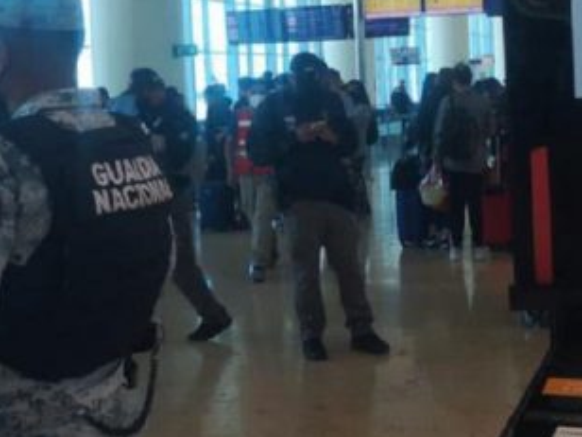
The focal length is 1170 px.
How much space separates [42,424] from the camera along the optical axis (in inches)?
82.2

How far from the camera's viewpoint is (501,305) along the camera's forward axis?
23.6 ft

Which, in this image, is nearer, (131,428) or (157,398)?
(131,428)

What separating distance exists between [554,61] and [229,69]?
2338 centimetres

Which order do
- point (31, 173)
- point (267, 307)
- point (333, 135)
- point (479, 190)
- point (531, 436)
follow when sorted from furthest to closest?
point (479, 190), point (267, 307), point (333, 135), point (531, 436), point (31, 173)

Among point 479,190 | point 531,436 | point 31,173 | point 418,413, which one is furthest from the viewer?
point 479,190

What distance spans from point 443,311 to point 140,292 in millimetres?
5065

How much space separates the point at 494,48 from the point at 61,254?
41.7 metres

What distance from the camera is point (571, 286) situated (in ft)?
17.5

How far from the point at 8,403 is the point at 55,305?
0.19 metres

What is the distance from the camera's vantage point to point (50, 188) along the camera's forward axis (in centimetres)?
203

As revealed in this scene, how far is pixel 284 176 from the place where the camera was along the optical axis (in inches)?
232

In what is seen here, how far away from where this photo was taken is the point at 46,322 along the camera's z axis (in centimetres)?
206

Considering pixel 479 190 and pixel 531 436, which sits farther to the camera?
pixel 479 190

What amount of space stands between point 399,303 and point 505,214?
2.11m

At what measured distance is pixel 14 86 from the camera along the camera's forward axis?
220 centimetres

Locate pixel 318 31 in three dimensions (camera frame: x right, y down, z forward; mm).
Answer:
(505, -3414, 21339)

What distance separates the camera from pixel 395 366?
5.79m

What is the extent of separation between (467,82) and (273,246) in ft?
6.35

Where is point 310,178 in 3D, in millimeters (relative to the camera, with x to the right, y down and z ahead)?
(101, -198, 5836)

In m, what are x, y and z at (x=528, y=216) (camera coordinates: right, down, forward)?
(1.10, -0.01, 5.37)

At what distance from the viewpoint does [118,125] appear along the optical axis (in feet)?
7.24
